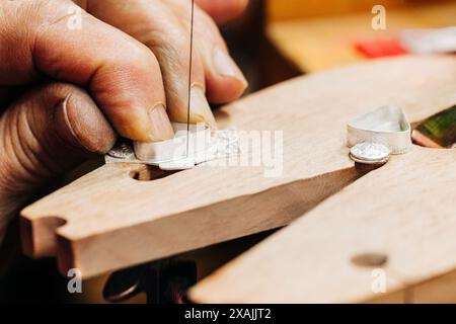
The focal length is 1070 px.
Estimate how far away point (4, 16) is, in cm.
34.5
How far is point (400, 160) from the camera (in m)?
0.34
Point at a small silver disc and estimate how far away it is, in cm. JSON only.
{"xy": [370, 153], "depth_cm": 33.5}
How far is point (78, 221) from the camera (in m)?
0.30
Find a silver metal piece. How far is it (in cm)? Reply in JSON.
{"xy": [178, 150], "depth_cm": 34.1}
